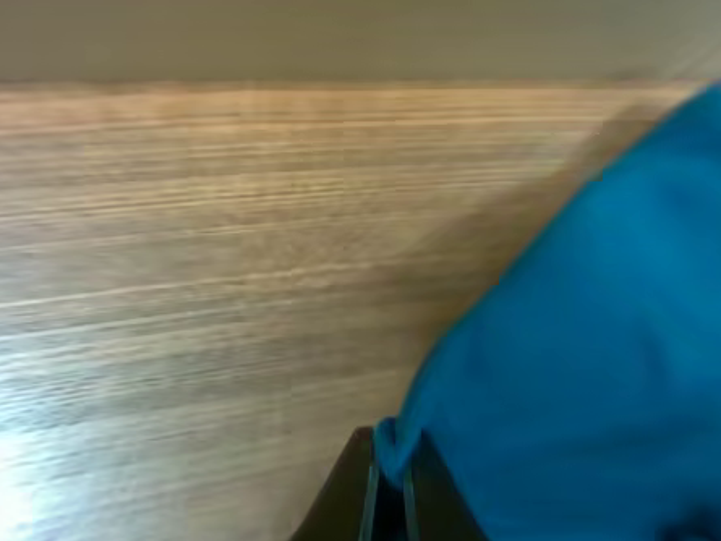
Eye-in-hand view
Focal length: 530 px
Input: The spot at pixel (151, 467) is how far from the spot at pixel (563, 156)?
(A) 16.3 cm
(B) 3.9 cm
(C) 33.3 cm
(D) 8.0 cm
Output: A
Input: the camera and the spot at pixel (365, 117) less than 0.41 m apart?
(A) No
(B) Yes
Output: B
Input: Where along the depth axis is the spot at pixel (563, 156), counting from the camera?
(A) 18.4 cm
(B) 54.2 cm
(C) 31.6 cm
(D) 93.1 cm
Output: A
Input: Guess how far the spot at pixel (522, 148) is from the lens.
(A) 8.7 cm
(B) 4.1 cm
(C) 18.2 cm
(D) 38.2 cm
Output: C
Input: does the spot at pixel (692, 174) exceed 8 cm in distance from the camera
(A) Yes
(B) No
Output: A
